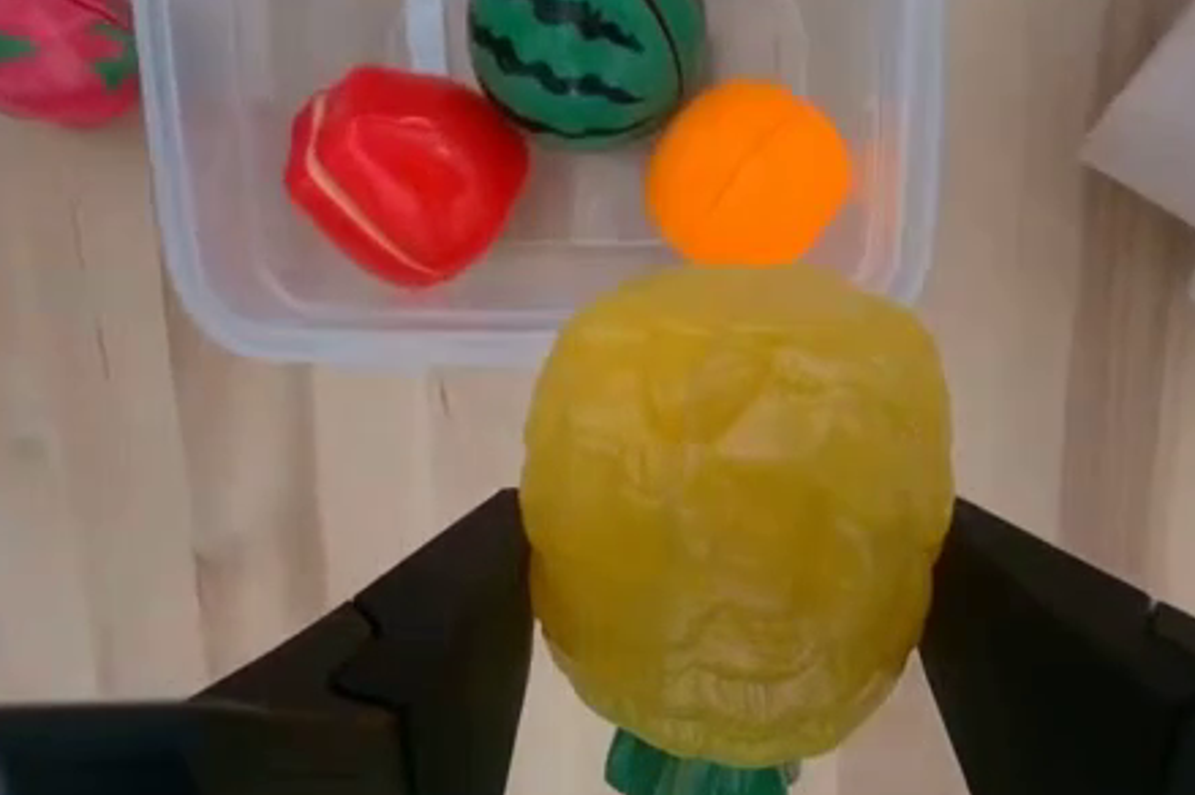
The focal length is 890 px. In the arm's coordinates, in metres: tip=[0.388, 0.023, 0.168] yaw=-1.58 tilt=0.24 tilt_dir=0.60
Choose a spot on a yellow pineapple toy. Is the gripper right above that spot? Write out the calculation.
Yellow pineapple toy: pixel (739, 513)
Spot straight below the gripper: (738, 525)
Gap right in the image ≈ 0.001 m
Gap up in the image ≈ 0.010 m
Image right, in the arm's axes = (cos(yaw), sin(yaw)) = (cos(-1.58), sin(-1.58)) = (-0.009, -1.000)
Image up, in the arm's axes = (-sin(yaw), cos(yaw)) = (1.000, -0.009)
Move = gap right × image right + gap up × image up = 0.001 × (-0.009, -1.000) + 0.010 × (1.000, -0.009) = (0.010, -0.001) m
New position = tip + move = (0.388, 0.023) + (0.010, -0.001) = (0.398, 0.022) m
Distance to move = √(0.010² + (-0.001)²) = 0.010 m
Lined up (within 0.02 m)? 0.010 < 0.02, so yes
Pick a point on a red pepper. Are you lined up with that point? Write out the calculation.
Red pepper: pixel (404, 172)
Spot straight below the gripper: (738, 525)
Gap right in the image ≈ -0.088 m
Gap up in the image ≈ 0.050 m
Image right, in the arm's axes = (cos(yaw), sin(yaw)) = (cos(-1.58), sin(-1.58)) = (-0.009, -1.000)
Image up, in the arm's axes = (-sin(yaw), cos(yaw)) = (1.000, -0.009)
Move = gap right × image right + gap up × image up = -0.088 × (-0.009, -1.000) + 0.050 × (1.000, -0.009) = (0.051, 0.088) m
New position = tip + move = (0.388, 0.023) + (0.051, 0.088) = (0.439, 0.111) m
Distance to move = √(0.051² + 0.088²) = 0.102 m
Lined up (within 0.02 m)? 0.102 ≥ 0.02, so no
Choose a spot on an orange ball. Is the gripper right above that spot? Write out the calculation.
Orange ball: pixel (747, 172)
Spot straight below the gripper: (738, 525)
Gap right in the image ≈ -0.003 m
Gap up in the image ≈ 0.050 m
Image right, in the arm's axes = (cos(yaw), sin(yaw)) = (cos(-1.58), sin(-1.58)) = (-0.009, -1.000)
Image up, in the arm's axes = (-sin(yaw), cos(yaw)) = (1.000, -0.009)
Move = gap right × image right + gap up × image up = -0.003 × (-0.009, -1.000) + 0.050 × (1.000, -0.009) = (0.050, 0.003) m
New position = tip + move = (0.388, 0.023) + (0.050, 0.003) = (0.438, 0.026) m
Distance to move = √(0.050² + 0.003²) = 0.050 m
Lined up (within 0.02 m)? 0.050 ≥ 0.02, so no
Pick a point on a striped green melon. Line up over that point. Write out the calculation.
Striped green melon: pixel (583, 20)
Spot straight below the gripper: (738, 525)
Gap right in the image ≈ -0.041 m
Gap up in the image ≈ 0.083 m
Image right, in the arm's axes = (cos(yaw), sin(yaw)) = (cos(-1.58), sin(-1.58)) = (-0.009, -1.000)
Image up, in the arm's axes = (-sin(yaw), cos(yaw)) = (1.000, -0.009)
Move = gap right × image right + gap up × image up = -0.041 × (-0.009, -1.000) + 0.083 × (1.000, -0.009) = (0.083, 0.040) m
New position = tip + move = (0.388, 0.023) + (0.083, 0.040) = (0.471, 0.063) m
Distance to move = √(0.083² + 0.040²) = 0.092 m
Lined up before moving (within 0.02 m)? 0.092 ≥ 0.02, so no
